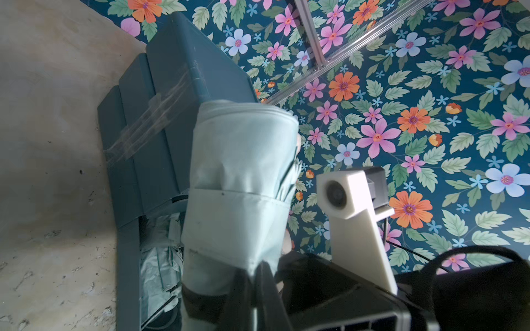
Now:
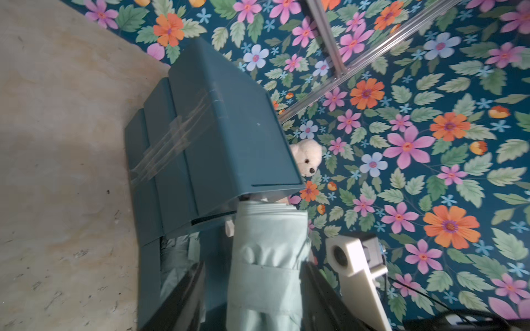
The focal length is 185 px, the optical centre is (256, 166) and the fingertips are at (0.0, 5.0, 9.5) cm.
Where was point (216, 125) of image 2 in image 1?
[197, 104]
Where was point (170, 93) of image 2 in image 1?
[148, 70]
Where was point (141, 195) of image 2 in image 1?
[117, 175]
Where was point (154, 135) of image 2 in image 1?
[131, 114]
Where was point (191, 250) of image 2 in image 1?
[171, 230]
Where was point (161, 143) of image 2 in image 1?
[140, 122]
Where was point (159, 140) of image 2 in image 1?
[136, 118]
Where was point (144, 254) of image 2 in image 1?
[123, 235]
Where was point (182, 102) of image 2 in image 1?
[161, 79]
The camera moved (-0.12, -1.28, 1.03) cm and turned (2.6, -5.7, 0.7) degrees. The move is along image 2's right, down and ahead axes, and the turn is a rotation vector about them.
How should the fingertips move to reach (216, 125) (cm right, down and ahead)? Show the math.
Same point in image 1: (197, 104)
Lens distortion: small, but non-square pixels can throw off triangulation
Estimated depth ≈ 20.2 cm
Right of the camera ≈ -4.4 cm
Down from the camera ≈ -4.2 cm
Offset = (right, down, depth) - fingertips = (-4.4, -4.2, 20.2) - (0.0, 5.0, 9.5) = (-4.4, -9.2, 10.7) cm
Between the fingers? no
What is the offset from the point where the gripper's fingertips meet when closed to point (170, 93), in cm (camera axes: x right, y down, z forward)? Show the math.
Same point in image 1: (148, 70)
Lens distortion: small
With the camera's turn undone = (148, 70) rotated by (-2.6, 5.7, -0.7) degrees = (172, 86)
Parallax in y = 86 - 93 = -7 px, too small to triangulate
Estimated depth ≈ 26.5 cm
Right of the camera ≈ -12.4 cm
Down from the camera ≈ -9.8 cm
Offset = (right, down, depth) - fingertips = (-12.4, -9.8, 26.5) - (0.0, 5.0, 9.5) = (-12.4, -14.8, 17.0) cm
Between the fingers? no
